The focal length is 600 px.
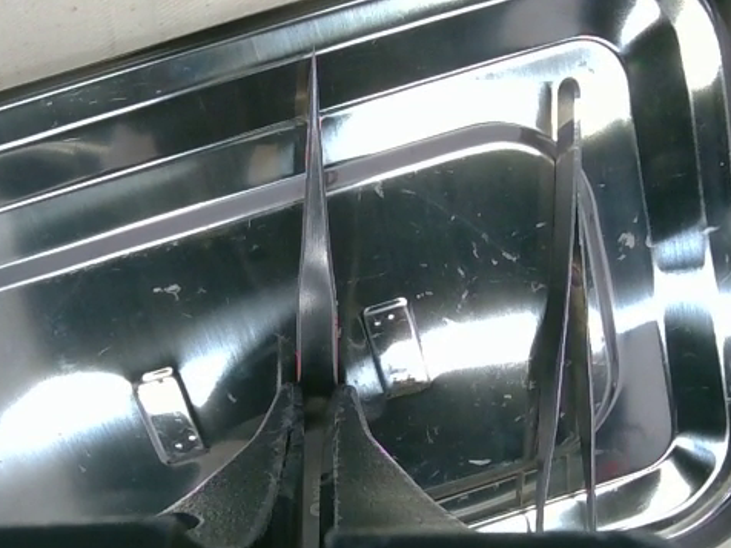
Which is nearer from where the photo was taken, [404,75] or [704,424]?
[404,75]

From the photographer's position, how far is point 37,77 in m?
0.129

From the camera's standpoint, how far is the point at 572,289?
14.8 cm

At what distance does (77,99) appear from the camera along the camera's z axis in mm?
129

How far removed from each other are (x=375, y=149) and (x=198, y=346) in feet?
0.208

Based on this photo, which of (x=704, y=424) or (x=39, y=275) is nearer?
(x=39, y=275)

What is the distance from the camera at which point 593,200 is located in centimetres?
14.4

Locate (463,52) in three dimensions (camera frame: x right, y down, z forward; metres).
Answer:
(0.022, -0.049, 0.135)

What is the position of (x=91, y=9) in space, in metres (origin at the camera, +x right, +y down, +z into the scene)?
(-0.058, -0.056, 0.127)

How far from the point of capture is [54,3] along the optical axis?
0.415 ft

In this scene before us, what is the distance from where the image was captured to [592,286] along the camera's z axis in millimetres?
149

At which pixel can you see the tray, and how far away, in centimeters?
[88, 151], 13.3 centimeters

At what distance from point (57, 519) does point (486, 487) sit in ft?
0.372

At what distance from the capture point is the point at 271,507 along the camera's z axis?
0.076 metres

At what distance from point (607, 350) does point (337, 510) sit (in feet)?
0.340

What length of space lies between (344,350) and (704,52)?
0.109 metres

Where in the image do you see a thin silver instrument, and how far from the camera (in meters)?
(314, 227), 0.138 meters

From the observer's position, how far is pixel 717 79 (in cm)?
14.1
